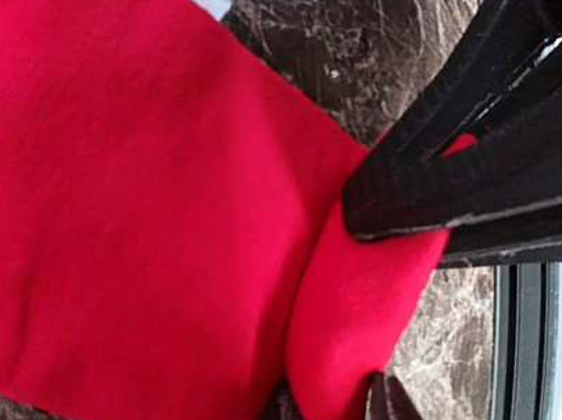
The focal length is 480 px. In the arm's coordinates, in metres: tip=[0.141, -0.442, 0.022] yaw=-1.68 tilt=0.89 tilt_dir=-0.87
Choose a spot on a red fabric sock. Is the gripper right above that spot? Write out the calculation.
Red fabric sock: pixel (126, 254)
Spot straight below the gripper: (337, 394)
Offset right in the image ≈ -0.042 m
Offset up in the image ≈ 0.031 m
Image right, in the arm's axes = (cos(yaw), sin(yaw)) = (cos(-1.68), sin(-1.68)) = (-0.109, -0.994)
Image up, in the arm's axes = (-sin(yaw), cos(yaw)) = (0.994, -0.109)
Move = offset right × image right + offset up × image up = -0.042 × (-0.109, -0.994) + 0.031 × (0.994, -0.109) = (0.035, 0.038) m
Target = tip + move = (0.141, -0.442) + (0.035, 0.038) = (0.176, -0.404) m
Distance to move = √(0.035² + 0.038²) = 0.052 m
Lined up (within 0.02 m)? 0.052 ≥ 0.02, so no
